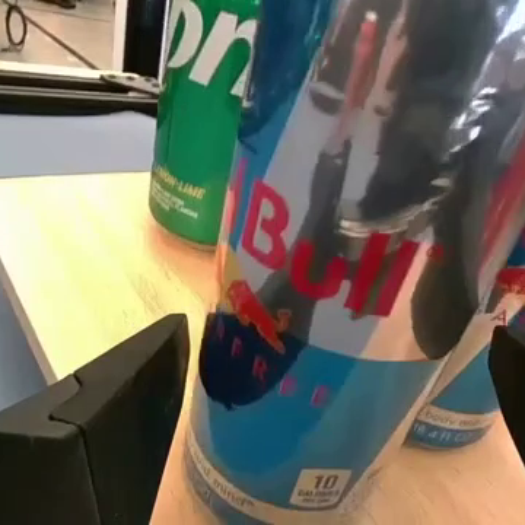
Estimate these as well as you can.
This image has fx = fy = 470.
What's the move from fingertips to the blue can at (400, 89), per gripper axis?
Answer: right by 0.3 cm, up by 5.5 cm and back by 2.6 cm
